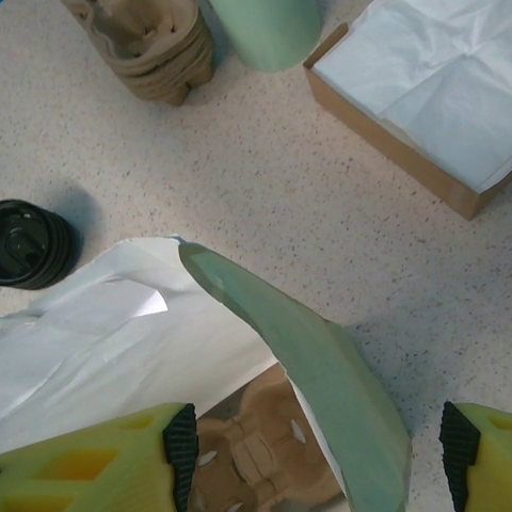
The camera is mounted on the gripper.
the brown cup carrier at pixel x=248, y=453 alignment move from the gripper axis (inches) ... left: 1.9, down: 8.3
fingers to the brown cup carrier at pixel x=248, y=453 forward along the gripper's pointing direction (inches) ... 6.2
